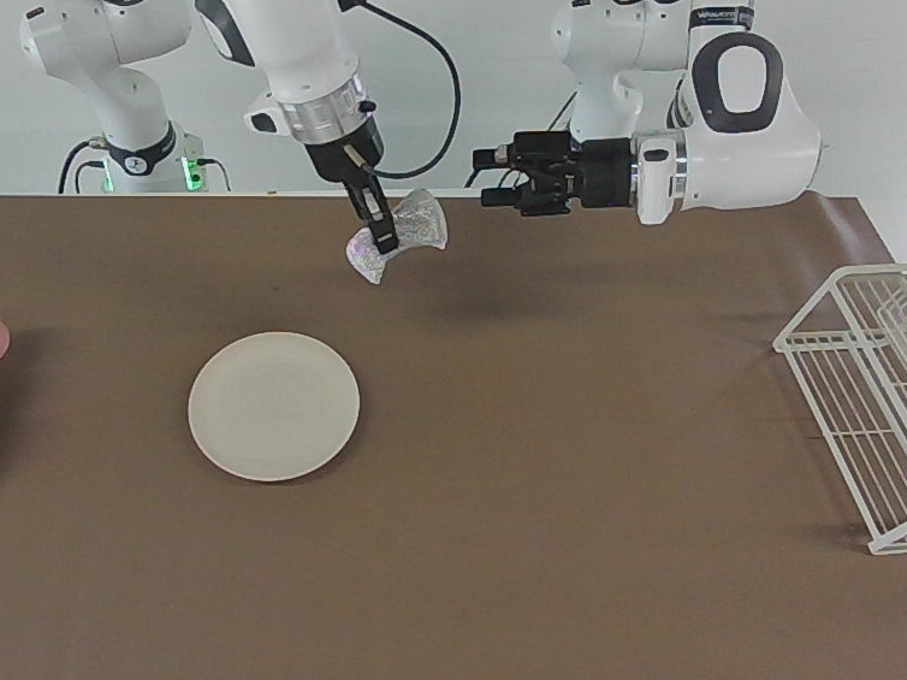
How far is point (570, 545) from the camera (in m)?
0.903
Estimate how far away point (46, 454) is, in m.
0.960
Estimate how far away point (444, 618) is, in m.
0.853
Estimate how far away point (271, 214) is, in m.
1.223
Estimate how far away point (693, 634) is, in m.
0.841
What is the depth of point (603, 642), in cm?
84.0
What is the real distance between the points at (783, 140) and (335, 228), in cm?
66.3
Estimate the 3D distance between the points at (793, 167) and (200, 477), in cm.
76.0
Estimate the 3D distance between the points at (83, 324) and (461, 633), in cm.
67.8
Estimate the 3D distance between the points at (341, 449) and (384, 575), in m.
0.170
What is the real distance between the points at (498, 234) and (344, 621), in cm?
65.8
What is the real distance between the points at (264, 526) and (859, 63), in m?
1.845
